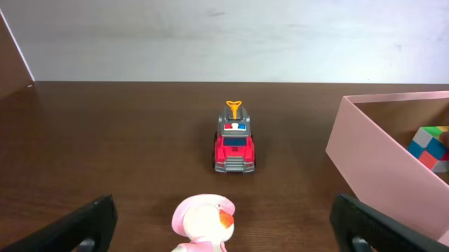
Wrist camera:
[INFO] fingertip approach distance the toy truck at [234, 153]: 20.4 centimeters
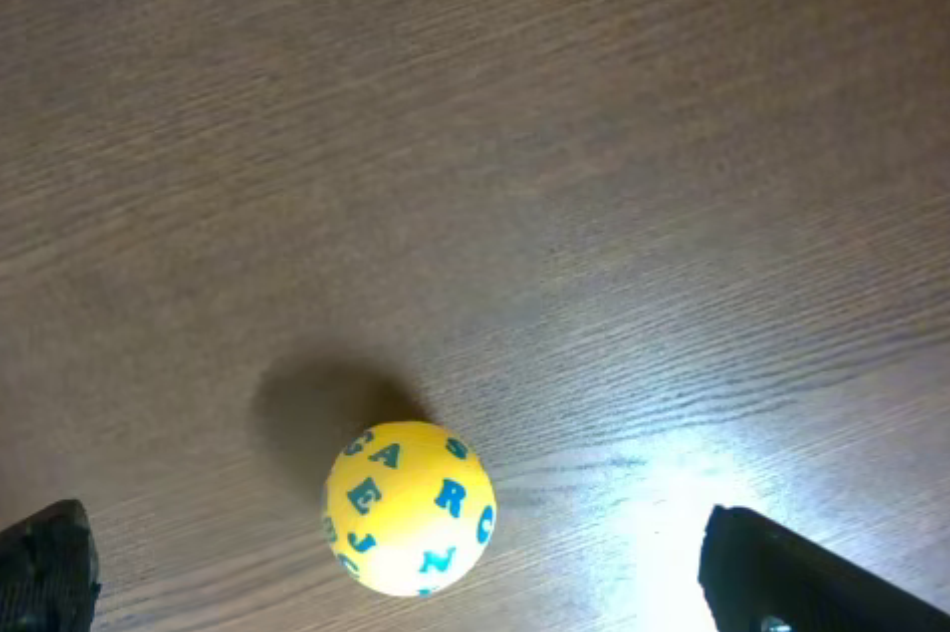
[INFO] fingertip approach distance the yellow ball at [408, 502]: 10.5 centimeters
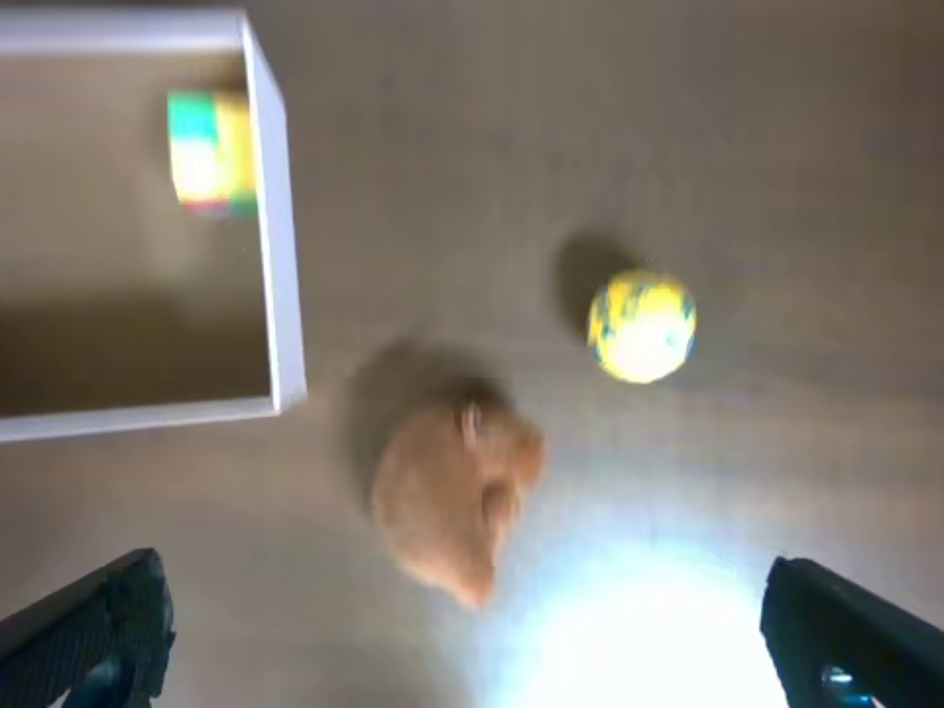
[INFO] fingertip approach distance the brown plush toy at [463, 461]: 23.1 centimeters
